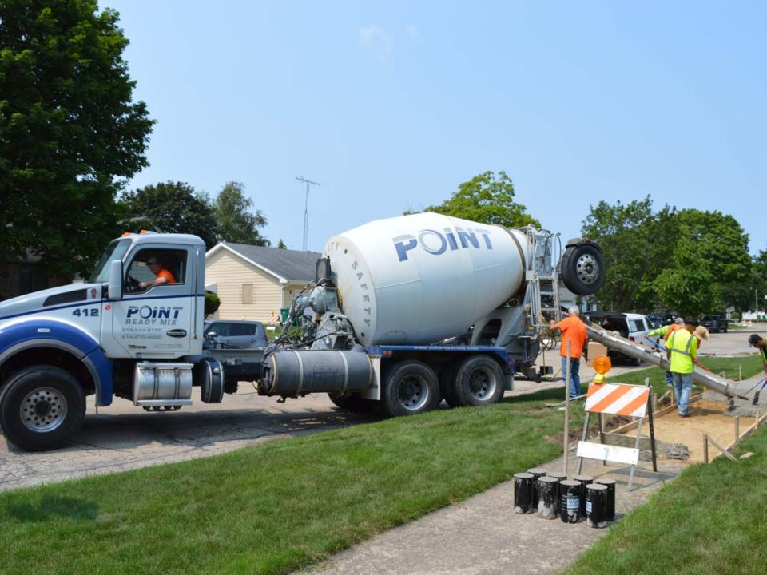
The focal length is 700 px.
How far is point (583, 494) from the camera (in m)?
6.109
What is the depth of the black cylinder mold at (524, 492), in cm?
623.4
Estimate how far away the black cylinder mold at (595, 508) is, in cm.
585.2
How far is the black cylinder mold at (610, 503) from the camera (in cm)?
600.8
